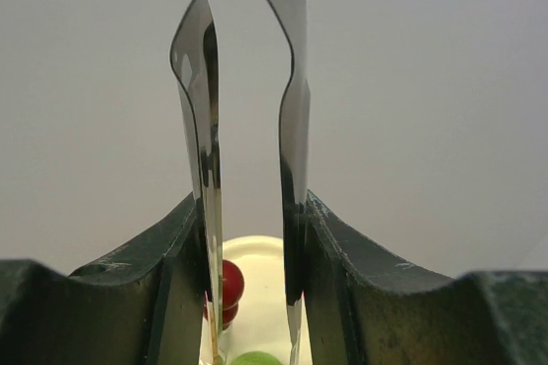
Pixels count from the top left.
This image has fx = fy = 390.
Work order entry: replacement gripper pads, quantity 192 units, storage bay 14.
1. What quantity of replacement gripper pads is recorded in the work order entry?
192 units
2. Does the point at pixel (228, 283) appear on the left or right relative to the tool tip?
left
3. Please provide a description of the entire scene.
Two shiny, curved metallic strips extend upward between dark gripper parts that occupy the lower corners of the view. Between them is a pale cream, rounded object, with dark red rounded items and a bright green one partly visible. The remainder of the scene is a plain grey surface.
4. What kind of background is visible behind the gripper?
The background is a plain, pale grey surface with no visible pattern.
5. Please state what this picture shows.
The picture shows the two jaws of a gripper above a pale, rounded object with red and green rounded items on or near it, against a plain grey background.
